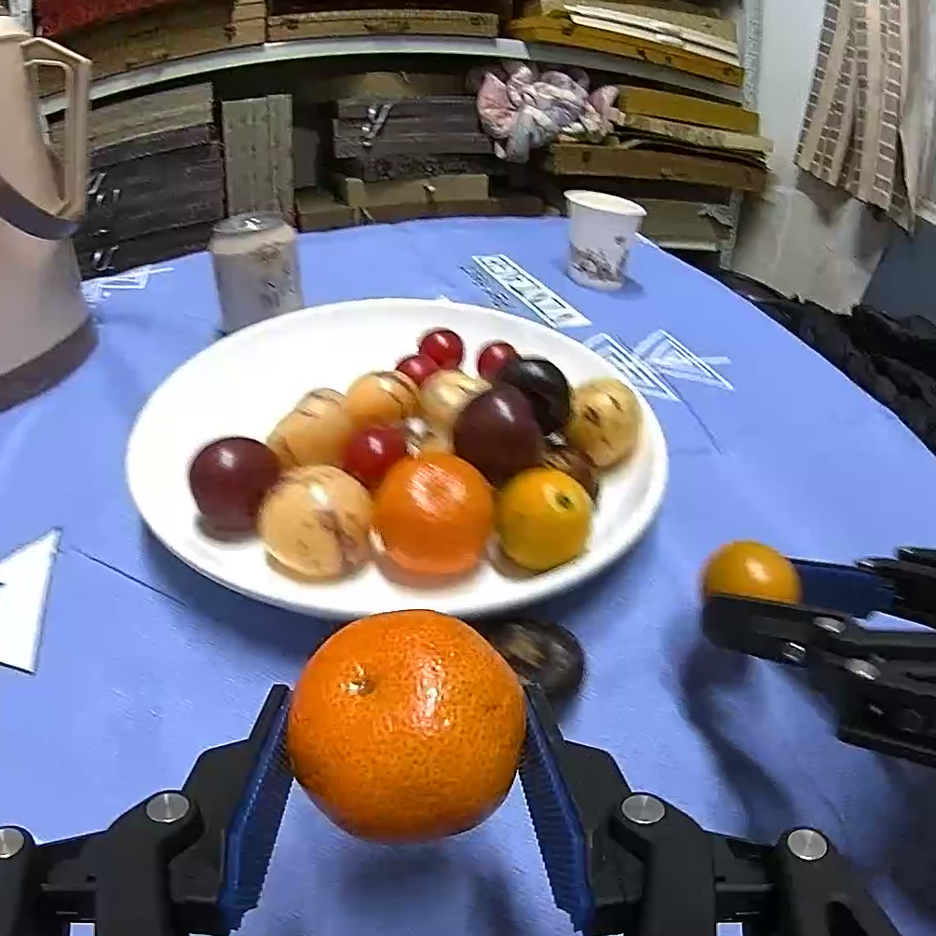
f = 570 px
If you stood in front of the camera facing into its lens, which hand would be on the side of the white plate at <181, 405>: right or left?
Answer:
right
In standard pixel coordinates, does the paper cup have a larger x-coordinate than the orange tangerine at <406, 726>?
Answer:
yes
Which side of the paper cup, right or left in the camera view, faces away from the orange tangerine at <406, 726>?
Answer:
right
Would a camera move just long enough to touch the paper cup be too short to touch the orange tangerine at <406, 726>?
Answer:
no
To push the white plate at <181, 405> off the farther of the photo's left and right edges, which side of it do I poke, left or right?
Answer:
left
Reading the picture upward from its lower edge, which comes last, the paper cup or the orange tangerine at <406, 726>?
Answer:
the paper cup
